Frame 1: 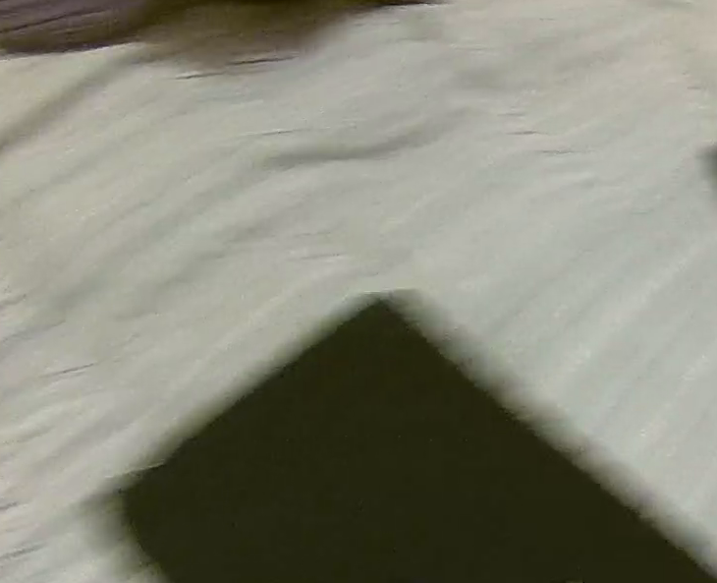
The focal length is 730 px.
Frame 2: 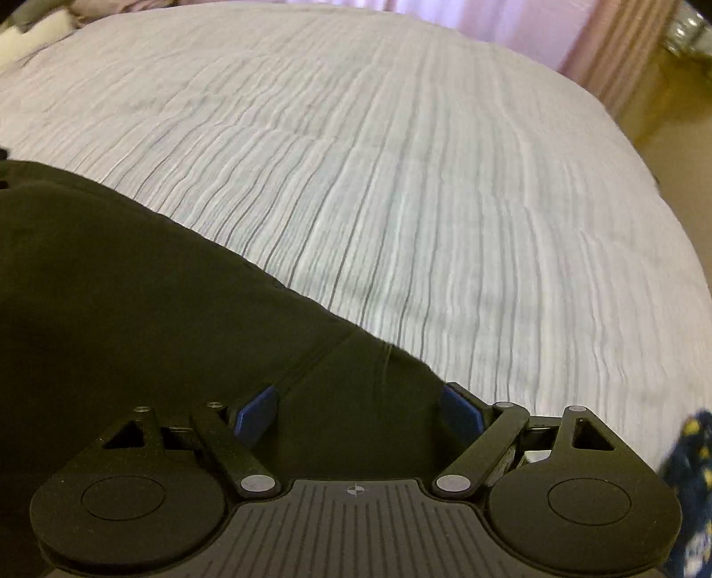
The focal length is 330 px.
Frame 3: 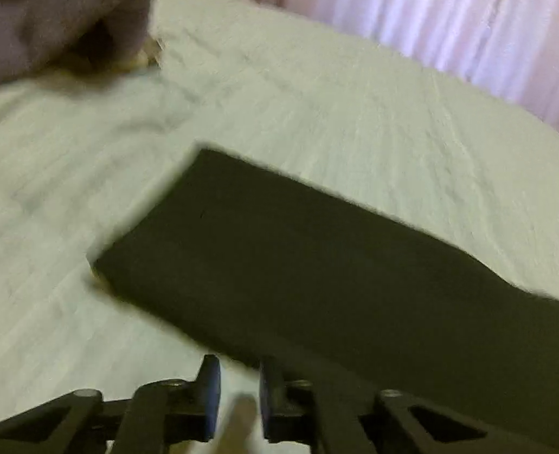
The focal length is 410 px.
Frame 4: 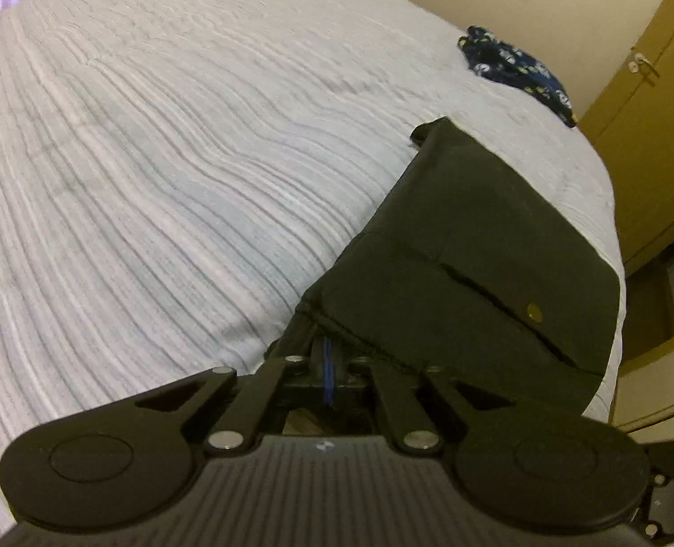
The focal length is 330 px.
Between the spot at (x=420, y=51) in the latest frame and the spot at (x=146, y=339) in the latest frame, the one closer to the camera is the spot at (x=146, y=339) in the latest frame.
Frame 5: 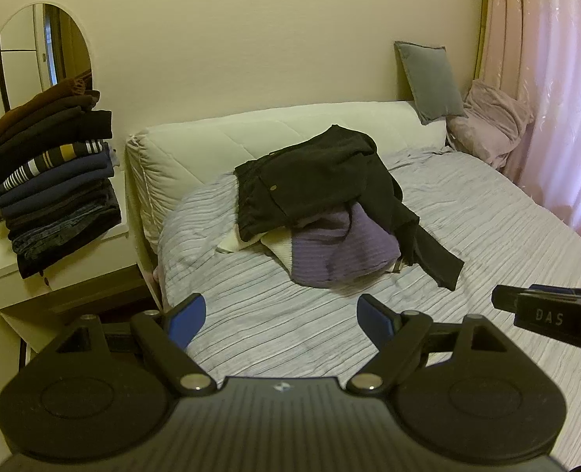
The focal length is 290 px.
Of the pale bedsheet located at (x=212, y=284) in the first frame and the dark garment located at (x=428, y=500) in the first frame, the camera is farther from the pale bedsheet.
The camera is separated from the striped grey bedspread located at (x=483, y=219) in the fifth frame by 94 cm.
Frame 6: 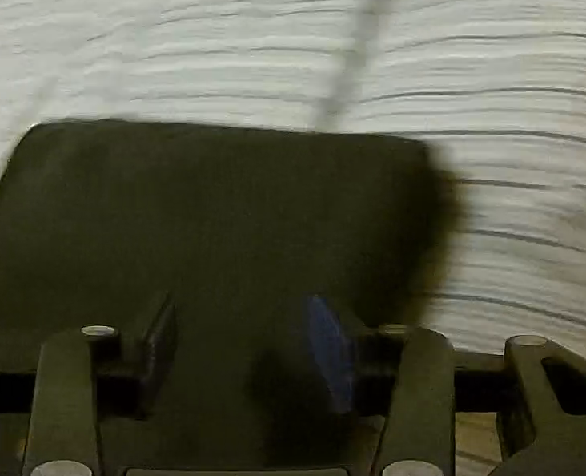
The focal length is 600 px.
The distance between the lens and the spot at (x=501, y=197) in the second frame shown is 29 cm.
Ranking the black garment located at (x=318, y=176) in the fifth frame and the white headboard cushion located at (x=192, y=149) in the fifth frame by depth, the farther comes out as the white headboard cushion.
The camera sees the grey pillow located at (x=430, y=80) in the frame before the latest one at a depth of 122 cm.
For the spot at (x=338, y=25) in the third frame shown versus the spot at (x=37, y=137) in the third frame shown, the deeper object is the spot at (x=338, y=25) in the third frame shown.
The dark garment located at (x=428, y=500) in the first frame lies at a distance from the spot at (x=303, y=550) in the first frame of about 5 cm.
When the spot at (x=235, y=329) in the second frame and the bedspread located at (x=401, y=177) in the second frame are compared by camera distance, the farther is the bedspread located at (x=401, y=177) in the second frame.
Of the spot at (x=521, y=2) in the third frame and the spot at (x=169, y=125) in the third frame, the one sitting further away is the spot at (x=521, y=2) in the third frame.
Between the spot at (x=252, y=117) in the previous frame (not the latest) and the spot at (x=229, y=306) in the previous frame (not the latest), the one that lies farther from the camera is the spot at (x=252, y=117) in the previous frame (not the latest).
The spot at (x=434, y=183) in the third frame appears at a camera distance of 50 cm.
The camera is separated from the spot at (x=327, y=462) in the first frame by 25 cm.
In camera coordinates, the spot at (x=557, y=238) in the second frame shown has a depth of 27 cm.
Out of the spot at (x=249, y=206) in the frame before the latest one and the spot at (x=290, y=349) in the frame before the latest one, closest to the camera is the spot at (x=290, y=349) in the frame before the latest one.
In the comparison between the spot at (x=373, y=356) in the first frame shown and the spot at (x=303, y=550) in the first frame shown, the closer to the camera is the spot at (x=303, y=550) in the first frame shown.
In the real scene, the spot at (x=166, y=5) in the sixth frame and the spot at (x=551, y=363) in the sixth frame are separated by 38 cm, point to point.
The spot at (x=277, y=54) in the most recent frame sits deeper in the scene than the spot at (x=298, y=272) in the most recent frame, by 12 cm.
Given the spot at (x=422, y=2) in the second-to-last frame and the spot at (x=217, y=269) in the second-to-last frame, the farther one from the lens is the spot at (x=422, y=2) in the second-to-last frame.
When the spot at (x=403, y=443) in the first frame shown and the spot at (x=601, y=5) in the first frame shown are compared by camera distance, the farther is the spot at (x=601, y=5) in the first frame shown.
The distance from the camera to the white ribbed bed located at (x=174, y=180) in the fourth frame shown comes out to 22 cm.
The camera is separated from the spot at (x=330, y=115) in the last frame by 27 cm.
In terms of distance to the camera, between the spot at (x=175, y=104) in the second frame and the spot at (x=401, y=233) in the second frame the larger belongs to the spot at (x=175, y=104) in the second frame.
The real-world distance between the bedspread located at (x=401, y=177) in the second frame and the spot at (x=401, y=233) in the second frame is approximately 7 cm.
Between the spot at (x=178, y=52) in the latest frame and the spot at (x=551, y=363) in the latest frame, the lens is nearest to the spot at (x=551, y=363) in the latest frame.
